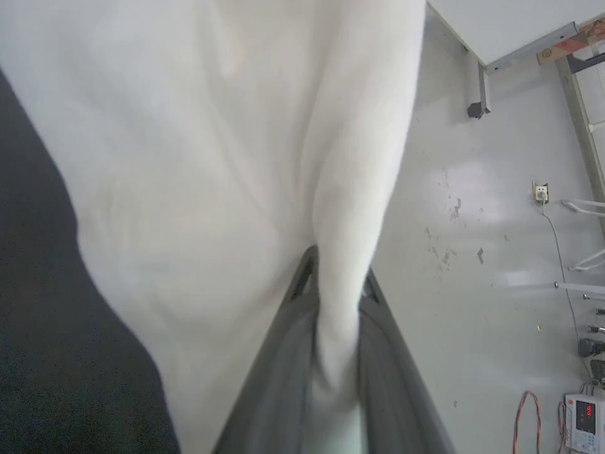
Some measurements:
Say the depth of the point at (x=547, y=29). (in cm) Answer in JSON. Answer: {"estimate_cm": 84.0}
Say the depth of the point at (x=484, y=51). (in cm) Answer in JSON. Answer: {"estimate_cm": 95.8}
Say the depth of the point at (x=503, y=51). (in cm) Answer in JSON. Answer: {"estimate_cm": 94.0}
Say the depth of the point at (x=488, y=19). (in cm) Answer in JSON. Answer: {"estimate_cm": 85.8}
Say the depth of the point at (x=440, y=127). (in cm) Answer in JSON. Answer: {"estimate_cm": 101.7}
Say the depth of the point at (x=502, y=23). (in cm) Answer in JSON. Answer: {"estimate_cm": 86.0}
